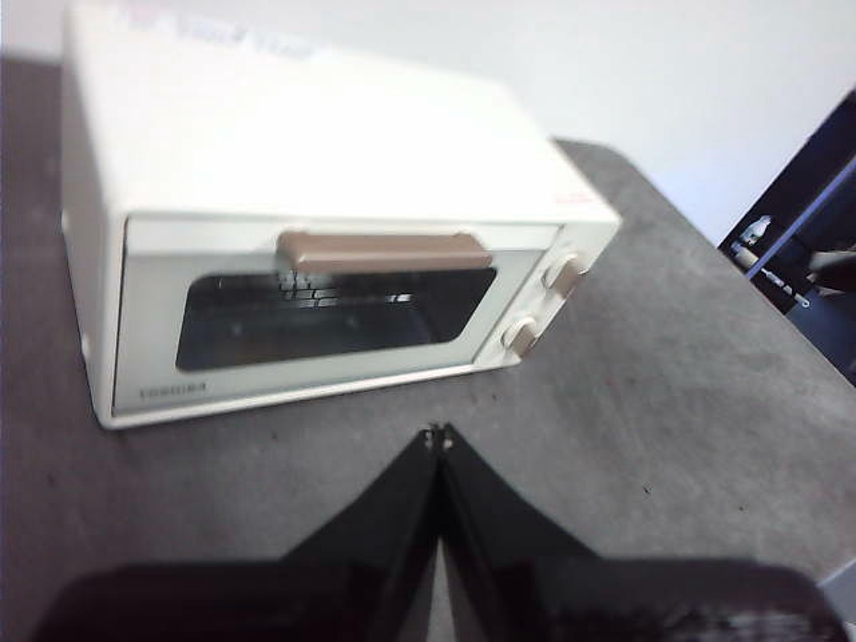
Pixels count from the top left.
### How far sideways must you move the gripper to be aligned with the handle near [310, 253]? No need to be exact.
Left by 7 centimetres

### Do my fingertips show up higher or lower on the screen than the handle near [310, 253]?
Lower

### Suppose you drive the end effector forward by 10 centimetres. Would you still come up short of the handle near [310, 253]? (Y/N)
Y

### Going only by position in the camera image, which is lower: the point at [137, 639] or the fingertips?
The point at [137, 639]

